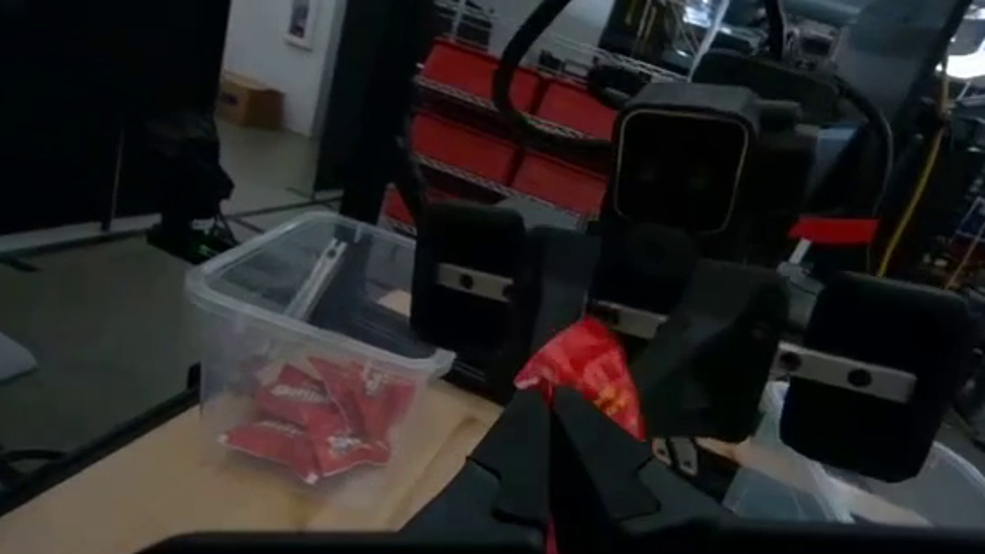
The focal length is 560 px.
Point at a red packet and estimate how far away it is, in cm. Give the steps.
Location: (275, 440)
Edges: (239, 426), (319, 463)
Size in the image = √((319 − 239)² + (463 − 426)²) = 88 px
Actual size ≈ 6.6 cm
Distance = focal length × actual size / size in the image = 560 × 6.6 / 88 = 42.0 cm
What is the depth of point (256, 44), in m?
4.394
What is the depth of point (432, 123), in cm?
260.7
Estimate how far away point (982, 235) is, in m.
4.035
